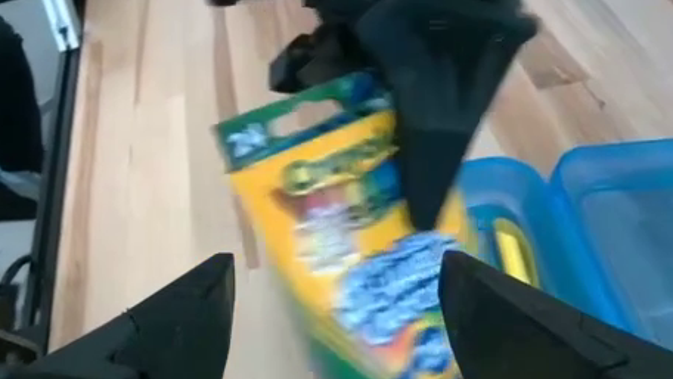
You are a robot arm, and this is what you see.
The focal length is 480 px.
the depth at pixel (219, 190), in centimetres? Maybe 34.1cm.
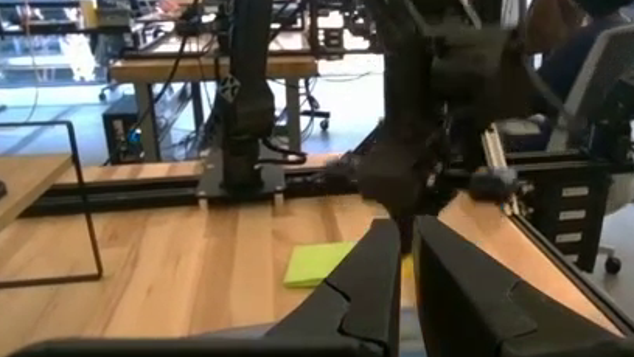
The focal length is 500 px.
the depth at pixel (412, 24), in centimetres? Maybe 39.5cm.
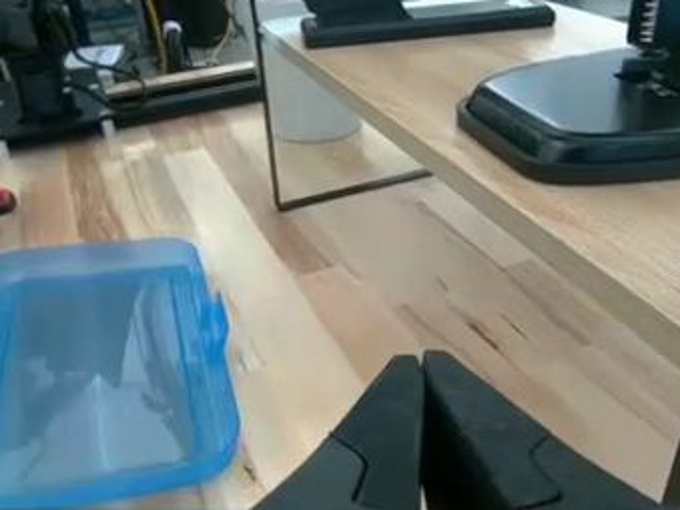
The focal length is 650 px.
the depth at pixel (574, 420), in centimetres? Maybe 32.6cm.
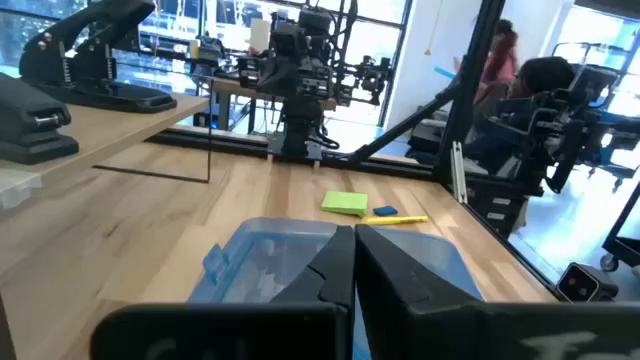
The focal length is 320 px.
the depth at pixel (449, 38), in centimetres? Maybe 434.0cm.
